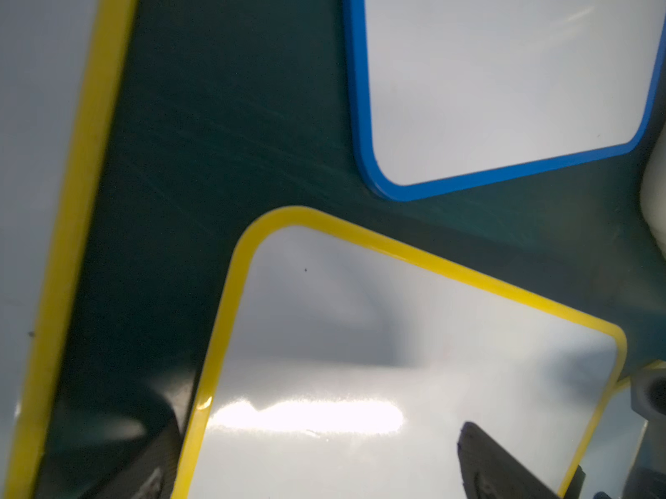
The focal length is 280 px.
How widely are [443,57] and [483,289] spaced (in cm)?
9.9

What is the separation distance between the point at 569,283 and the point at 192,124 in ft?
0.73

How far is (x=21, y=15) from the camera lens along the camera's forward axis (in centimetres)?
5.7

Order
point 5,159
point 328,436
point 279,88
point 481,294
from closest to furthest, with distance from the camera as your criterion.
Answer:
point 5,159 → point 279,88 → point 328,436 → point 481,294

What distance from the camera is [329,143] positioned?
0.307 feet

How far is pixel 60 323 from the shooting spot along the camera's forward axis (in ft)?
0.22

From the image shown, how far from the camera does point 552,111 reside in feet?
0.46

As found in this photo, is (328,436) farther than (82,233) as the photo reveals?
Yes

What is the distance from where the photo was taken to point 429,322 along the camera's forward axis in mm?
132

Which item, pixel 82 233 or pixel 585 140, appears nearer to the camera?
pixel 82 233

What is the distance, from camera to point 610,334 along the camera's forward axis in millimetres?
230

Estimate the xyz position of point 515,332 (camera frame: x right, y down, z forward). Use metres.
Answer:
(0.105, 0.046, 0.166)

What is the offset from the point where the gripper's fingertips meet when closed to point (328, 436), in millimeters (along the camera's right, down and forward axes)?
(3, 20, 25)

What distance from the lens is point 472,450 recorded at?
8.2cm

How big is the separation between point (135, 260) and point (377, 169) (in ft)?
0.26

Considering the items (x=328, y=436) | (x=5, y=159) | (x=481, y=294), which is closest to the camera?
(x=5, y=159)

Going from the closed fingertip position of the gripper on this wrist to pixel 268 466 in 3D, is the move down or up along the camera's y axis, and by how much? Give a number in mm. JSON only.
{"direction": "down", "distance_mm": 25}

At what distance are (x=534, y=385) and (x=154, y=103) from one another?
0.24 meters

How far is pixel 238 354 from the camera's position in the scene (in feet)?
0.30

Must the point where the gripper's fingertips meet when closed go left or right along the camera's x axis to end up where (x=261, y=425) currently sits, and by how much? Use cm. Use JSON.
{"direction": "left", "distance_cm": 2.2}

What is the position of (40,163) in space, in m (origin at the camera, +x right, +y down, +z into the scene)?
(-0.067, -0.018, 0.061)

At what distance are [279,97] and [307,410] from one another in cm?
10.6

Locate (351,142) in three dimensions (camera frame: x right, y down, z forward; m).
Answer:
(0.006, -0.033, 0.097)

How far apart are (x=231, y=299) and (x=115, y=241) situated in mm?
34

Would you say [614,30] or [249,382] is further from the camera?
[614,30]

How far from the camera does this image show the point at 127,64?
0.219 ft

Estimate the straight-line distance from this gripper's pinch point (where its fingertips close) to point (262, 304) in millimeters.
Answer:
43
